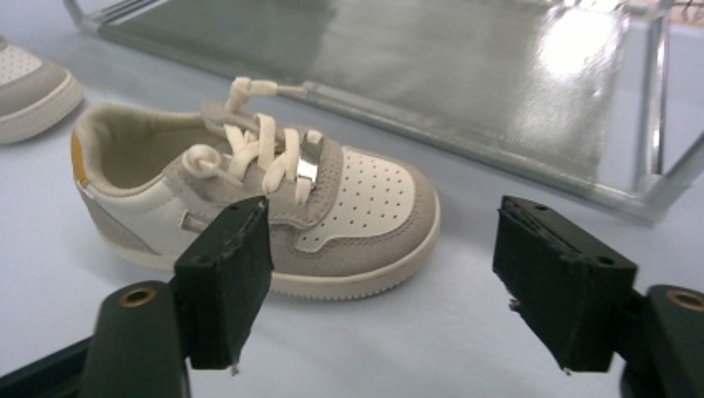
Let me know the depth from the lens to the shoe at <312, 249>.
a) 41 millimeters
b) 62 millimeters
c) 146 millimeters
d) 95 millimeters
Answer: c
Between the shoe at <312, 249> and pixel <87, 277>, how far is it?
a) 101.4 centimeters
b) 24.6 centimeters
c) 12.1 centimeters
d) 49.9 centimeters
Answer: c
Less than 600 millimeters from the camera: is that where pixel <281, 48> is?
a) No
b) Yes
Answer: b
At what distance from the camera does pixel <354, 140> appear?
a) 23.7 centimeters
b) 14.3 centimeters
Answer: a
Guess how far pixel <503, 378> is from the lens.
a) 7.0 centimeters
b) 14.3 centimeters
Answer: b
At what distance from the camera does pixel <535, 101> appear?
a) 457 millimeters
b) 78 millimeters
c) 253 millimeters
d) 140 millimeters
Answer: c
